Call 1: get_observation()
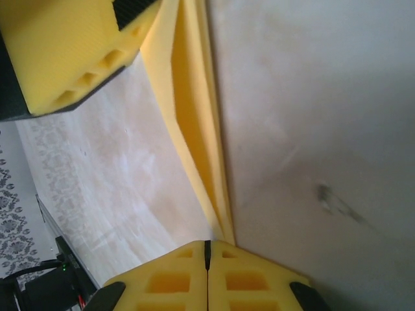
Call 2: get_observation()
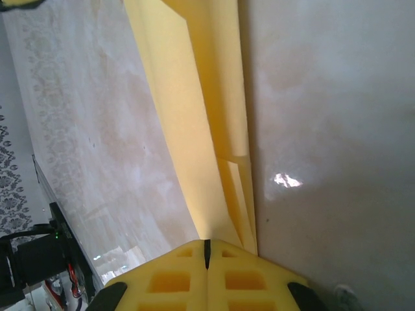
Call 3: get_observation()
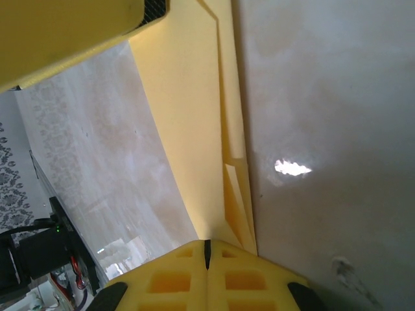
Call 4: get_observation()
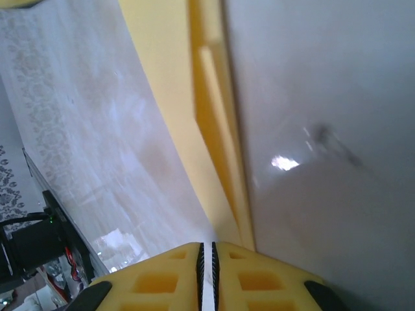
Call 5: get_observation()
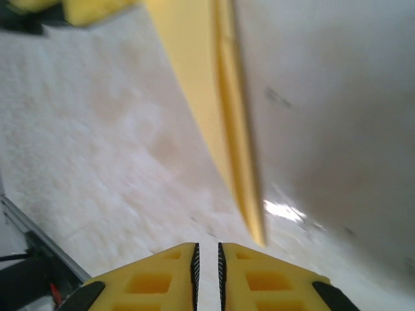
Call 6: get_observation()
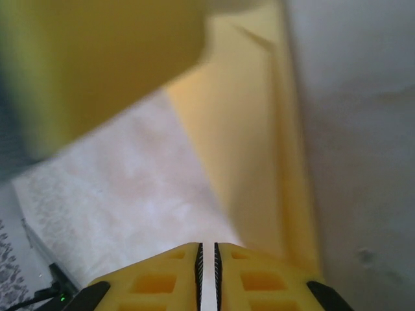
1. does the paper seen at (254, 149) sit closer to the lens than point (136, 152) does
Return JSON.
{"estimate": true}
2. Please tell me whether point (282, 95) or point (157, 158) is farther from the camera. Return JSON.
{"estimate": "point (157, 158)"}
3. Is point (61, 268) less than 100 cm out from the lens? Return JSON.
{"estimate": true}
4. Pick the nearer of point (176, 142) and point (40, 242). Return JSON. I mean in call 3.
{"estimate": "point (176, 142)"}
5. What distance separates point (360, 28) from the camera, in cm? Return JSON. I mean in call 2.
{"estimate_cm": 4.5}
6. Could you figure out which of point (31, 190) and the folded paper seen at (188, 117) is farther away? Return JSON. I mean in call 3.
{"estimate": "point (31, 190)"}
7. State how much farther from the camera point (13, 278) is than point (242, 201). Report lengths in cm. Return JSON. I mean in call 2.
{"estimate_cm": 25.9}
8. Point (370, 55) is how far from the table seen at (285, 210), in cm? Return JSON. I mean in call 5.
{"estimate_cm": 6.6}
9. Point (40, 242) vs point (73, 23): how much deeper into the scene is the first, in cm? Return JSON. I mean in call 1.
{"estimate_cm": 55.4}
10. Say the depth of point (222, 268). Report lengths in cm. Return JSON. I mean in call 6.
{"estimate_cm": 7.1}
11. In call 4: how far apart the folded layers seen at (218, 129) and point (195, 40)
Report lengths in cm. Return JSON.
{"estimate_cm": 2.5}
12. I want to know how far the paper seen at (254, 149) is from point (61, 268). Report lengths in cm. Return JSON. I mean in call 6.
{"estimate_cm": 45.3}
